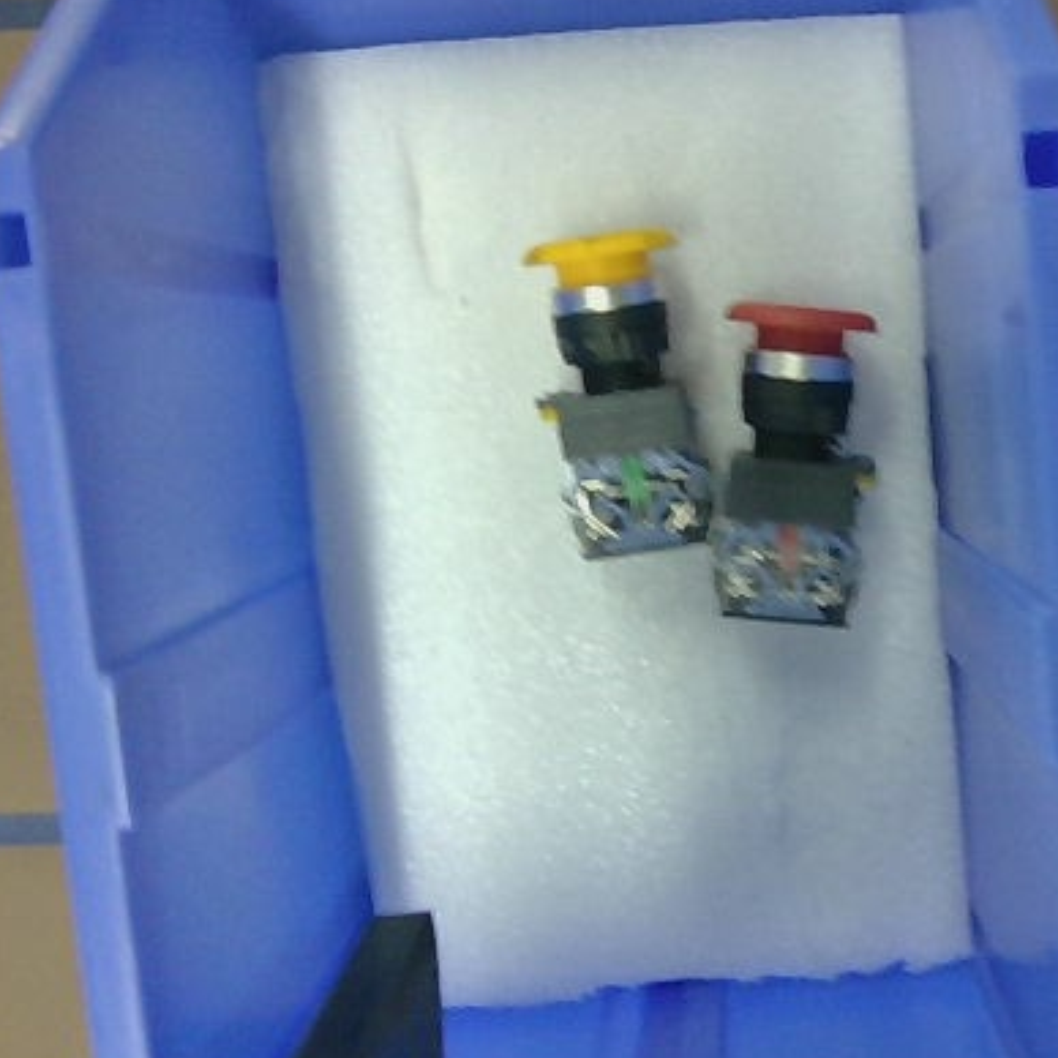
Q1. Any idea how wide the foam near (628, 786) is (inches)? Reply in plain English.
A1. The foam near (628, 786) measures 6.7 in across.

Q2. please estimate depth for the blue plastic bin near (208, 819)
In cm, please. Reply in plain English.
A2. The distance between the lens and the blue plastic bin near (208, 819) is 28.9 cm.

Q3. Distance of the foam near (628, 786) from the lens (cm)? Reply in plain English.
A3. The distance between the lens and the foam near (628, 786) is 35.0 cm.

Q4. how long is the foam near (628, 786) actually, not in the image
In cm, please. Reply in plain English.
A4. The longest measurement of the foam near (628, 786) is around 25.9 cm.

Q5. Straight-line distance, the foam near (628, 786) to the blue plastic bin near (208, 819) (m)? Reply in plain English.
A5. Measured in 3D, the distance from the foam near (628, 786) to the blue plastic bin near (208, 819) is 0.110 m.

